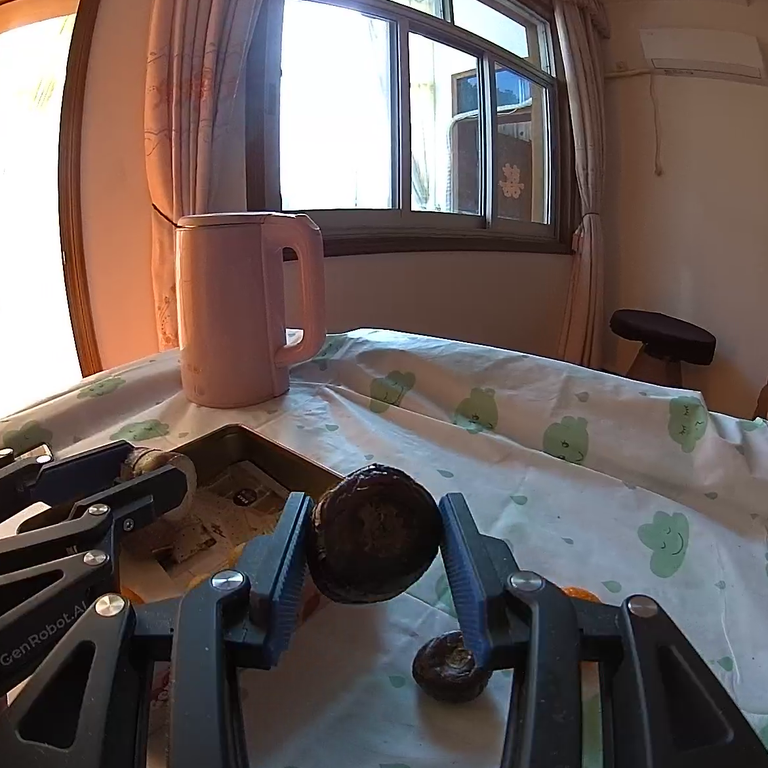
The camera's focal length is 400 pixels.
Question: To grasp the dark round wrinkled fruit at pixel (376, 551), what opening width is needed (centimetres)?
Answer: 4.1 centimetres

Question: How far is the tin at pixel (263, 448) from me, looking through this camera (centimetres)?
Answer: 29.7 centimetres

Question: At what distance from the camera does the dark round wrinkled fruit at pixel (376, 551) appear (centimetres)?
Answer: 10.1 centimetres

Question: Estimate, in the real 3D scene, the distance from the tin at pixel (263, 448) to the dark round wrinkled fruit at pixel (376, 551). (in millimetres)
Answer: 213 millimetres

